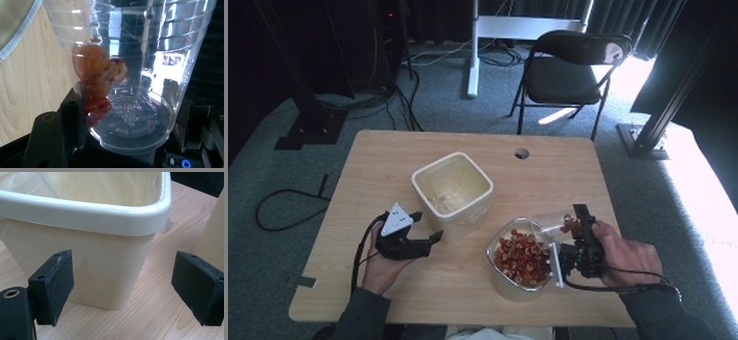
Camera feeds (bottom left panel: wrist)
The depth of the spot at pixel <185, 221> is 14.2 in.
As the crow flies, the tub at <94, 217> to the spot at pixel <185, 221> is 12.9 in.
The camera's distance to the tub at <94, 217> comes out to 3.7 in.
